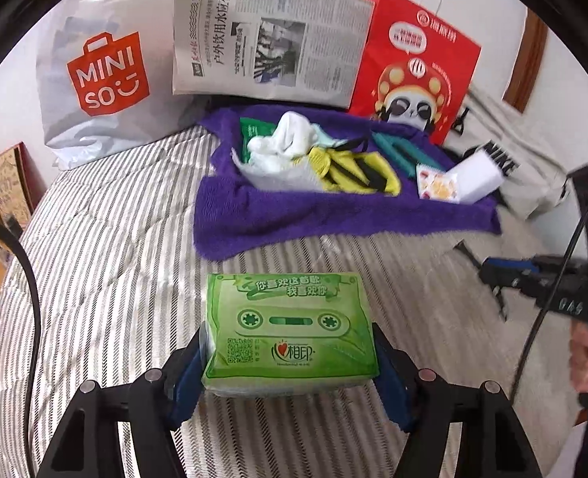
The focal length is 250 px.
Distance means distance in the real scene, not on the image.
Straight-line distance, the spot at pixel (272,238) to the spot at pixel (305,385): twelve centimetres.
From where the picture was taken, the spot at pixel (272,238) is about eighteen centimetres away.
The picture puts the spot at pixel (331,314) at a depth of ten centimetres.
